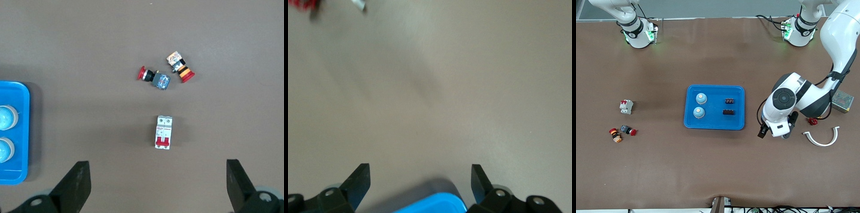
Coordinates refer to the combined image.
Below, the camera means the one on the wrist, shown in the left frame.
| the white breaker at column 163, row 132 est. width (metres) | 0.036 |
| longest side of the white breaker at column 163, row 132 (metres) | 0.077 |
